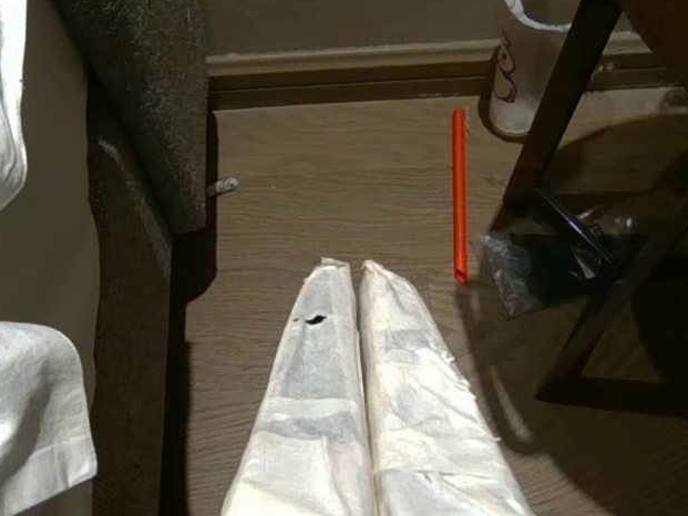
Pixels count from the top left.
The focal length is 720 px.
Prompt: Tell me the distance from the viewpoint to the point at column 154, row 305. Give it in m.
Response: 0.592m.

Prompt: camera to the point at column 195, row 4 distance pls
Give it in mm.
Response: 712mm.

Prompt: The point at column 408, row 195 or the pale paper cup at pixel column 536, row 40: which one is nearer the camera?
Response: The pale paper cup at pixel column 536, row 40.

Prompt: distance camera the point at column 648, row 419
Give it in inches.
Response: 28.3in.

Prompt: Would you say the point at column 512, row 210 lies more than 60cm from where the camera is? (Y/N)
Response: Y.

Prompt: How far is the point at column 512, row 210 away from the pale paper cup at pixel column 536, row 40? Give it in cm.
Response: 19.5cm.

